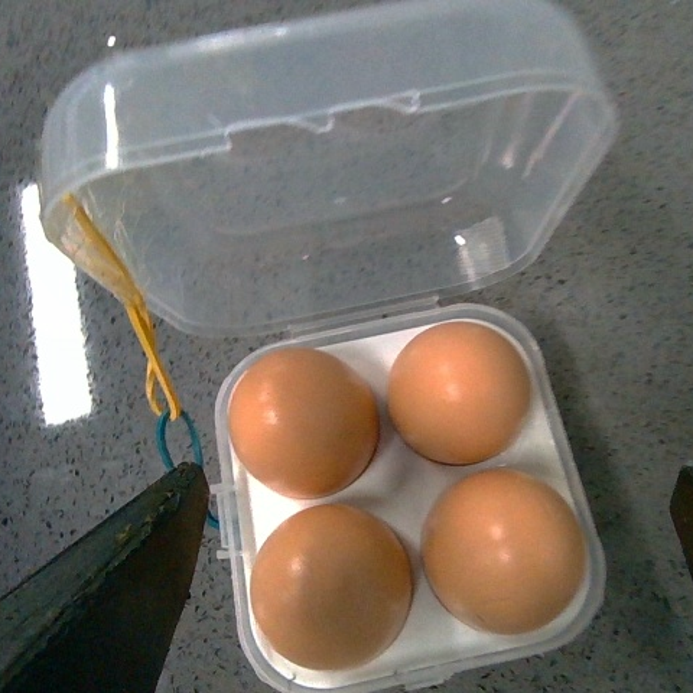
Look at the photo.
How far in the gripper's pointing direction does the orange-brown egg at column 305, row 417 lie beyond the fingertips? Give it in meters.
0.042 meters along the approach axis.
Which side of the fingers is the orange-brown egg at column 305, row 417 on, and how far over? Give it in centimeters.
Looks like 2.8 centimeters to the left.
